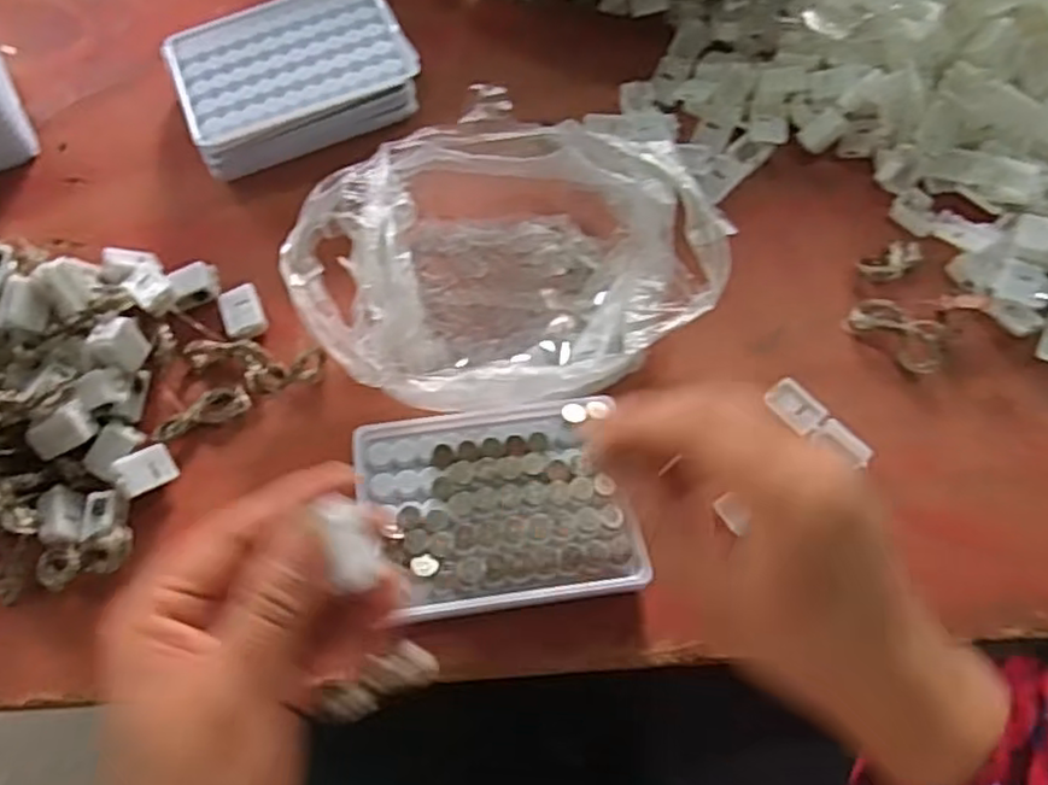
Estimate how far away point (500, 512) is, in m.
0.382
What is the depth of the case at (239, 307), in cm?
44.3
